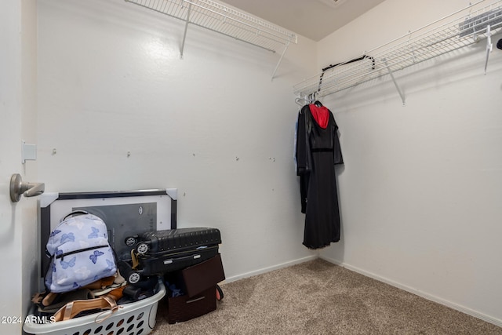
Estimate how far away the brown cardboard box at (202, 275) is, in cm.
152.8
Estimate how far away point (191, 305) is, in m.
1.511
